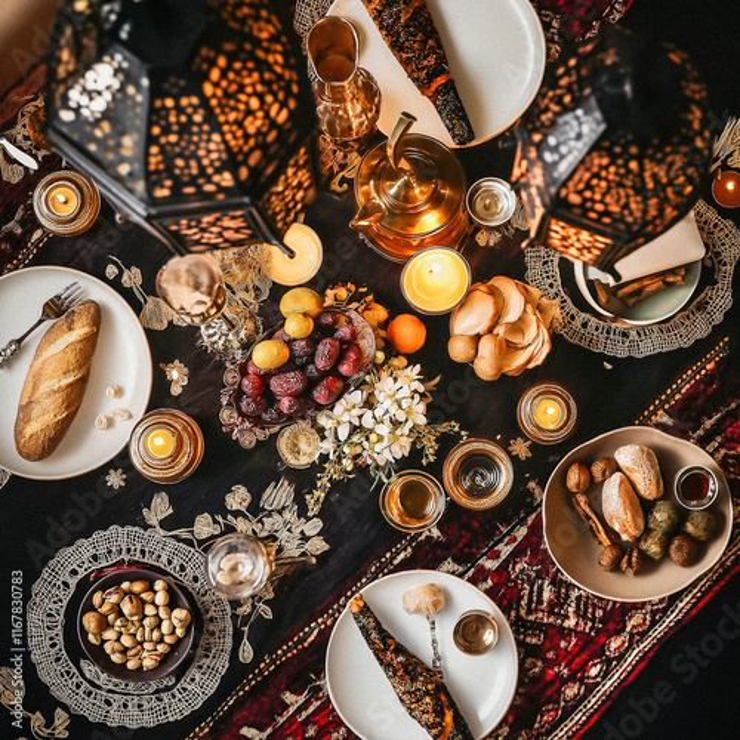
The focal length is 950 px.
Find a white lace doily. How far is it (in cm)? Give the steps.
Location: (99, 684)
Endpoints: (54, 558), (197, 706)
Size in the image = √((197 − 54)² + (706 − 558)²) = 206 px
Actual size ≈ 28.4 cm
Distance from the camera = focal length × actual size ÷ size in the image = 950 × 28.4 ÷ 206 = 131.0 cm
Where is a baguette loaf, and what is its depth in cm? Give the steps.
Location: (56, 382)
Endpoints: (27, 459), (88, 301)
Size in the image = √((88 − 27)² + (459 − 301)²) = 169 px
Actual size ≈ 22.5 cm
Distance from the camera = focal length × actual size ÷ size in the image = 950 × 22.5 ÷ 169 = 126.5 cm
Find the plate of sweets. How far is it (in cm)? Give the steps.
Location: (637, 514)
Endpoints: (543, 524), (731, 503)
Size in the image = √((731 − 543)² + (524 − 503)²) = 189 px
Actual size ≈ 25.2 cm
Distance from the camera = focal length × actual size ÷ size in the image = 950 × 25.2 ÷ 189 = 126.7 cm
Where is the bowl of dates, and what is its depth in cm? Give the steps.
Location: (296, 375)
Endpoints: (222, 424), (372, 327)
Size in the image = √((372 − 222)² + (424 − 327)²) = 179 px
Actual size ≈ 22.8 cm
Distance from the camera = focal length × actual size ÷ size in the image = 950 × 22.8 ÷ 179 = 121.0 cm
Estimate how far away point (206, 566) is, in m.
1.27
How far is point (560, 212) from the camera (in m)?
0.83
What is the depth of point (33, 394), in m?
1.26
